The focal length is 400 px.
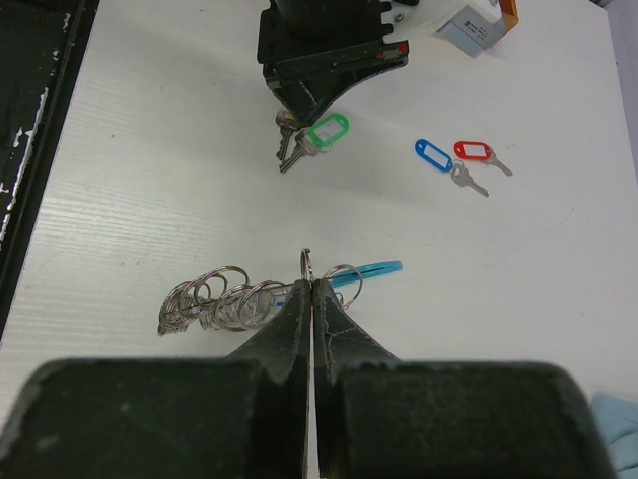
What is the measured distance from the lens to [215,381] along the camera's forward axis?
0.03 m

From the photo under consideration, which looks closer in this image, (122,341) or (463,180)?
(122,341)

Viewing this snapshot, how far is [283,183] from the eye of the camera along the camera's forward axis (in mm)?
344

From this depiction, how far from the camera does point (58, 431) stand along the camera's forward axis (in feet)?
0.10

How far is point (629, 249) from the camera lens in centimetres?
51.7

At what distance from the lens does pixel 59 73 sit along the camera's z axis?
0.29m

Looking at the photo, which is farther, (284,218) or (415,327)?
(415,327)

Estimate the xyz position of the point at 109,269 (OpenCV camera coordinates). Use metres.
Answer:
(-0.147, 0.021, 0.275)

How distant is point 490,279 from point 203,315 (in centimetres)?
28.9

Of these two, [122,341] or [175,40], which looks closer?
[122,341]

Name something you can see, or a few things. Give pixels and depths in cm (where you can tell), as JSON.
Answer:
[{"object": "keyring", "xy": [222, 299]}, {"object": "blue-tagged key", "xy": [432, 153], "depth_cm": 41.8}, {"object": "red-tagged key", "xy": [473, 149], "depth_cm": 44.4}]

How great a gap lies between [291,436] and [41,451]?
0.04 meters

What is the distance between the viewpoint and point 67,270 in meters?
0.27

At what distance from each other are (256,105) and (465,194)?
0.24 metres

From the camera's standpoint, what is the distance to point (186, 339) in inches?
11.12

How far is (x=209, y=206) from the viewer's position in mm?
313

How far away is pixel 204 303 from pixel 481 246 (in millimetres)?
288

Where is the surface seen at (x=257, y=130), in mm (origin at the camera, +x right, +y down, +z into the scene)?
(-54, -95, 346)
